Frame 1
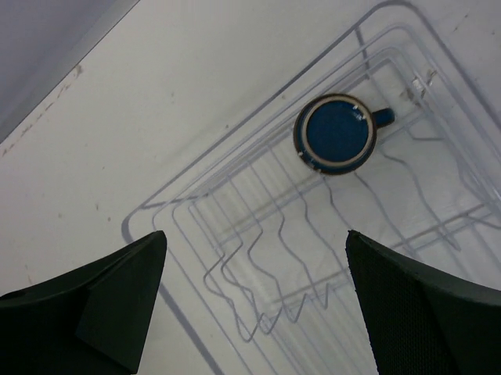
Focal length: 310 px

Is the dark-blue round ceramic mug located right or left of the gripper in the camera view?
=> right
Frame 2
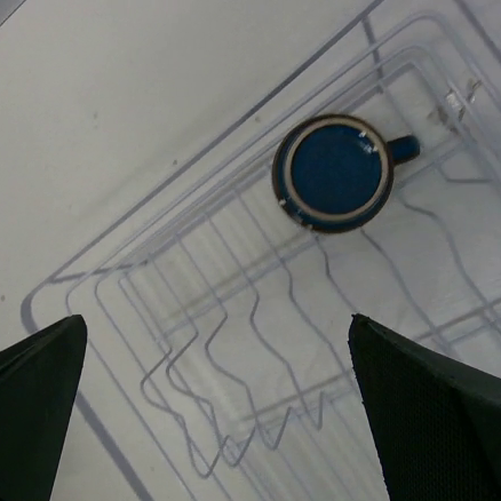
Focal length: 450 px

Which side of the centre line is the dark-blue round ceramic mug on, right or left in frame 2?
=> right
